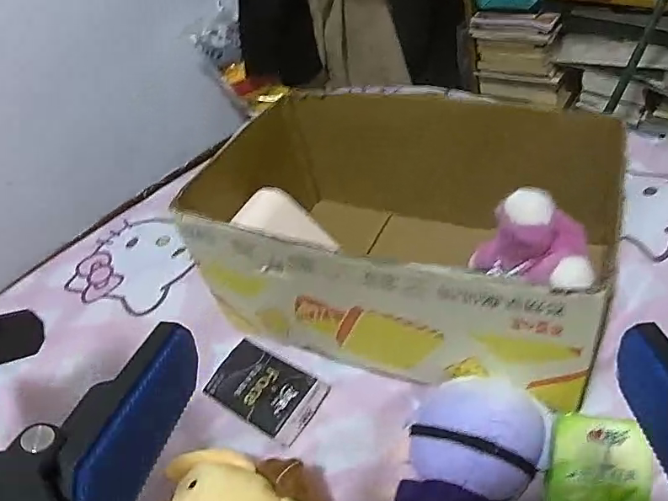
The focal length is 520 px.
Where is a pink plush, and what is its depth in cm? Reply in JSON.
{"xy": [533, 237], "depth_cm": 22.2}
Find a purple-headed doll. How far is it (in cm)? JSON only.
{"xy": [470, 472], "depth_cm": 21.1}
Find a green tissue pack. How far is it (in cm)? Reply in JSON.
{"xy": [596, 489], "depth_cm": 19.4}
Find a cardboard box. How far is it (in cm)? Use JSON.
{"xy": [411, 321], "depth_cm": 25.0}
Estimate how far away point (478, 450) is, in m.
0.213
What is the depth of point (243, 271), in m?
0.284
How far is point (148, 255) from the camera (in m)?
0.435
